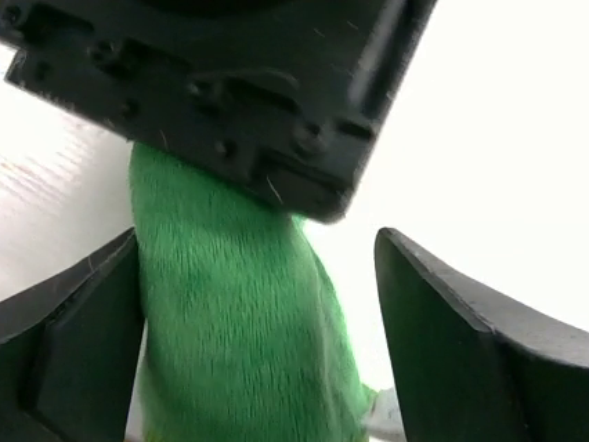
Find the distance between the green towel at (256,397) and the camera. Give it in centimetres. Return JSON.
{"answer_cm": 11.6}
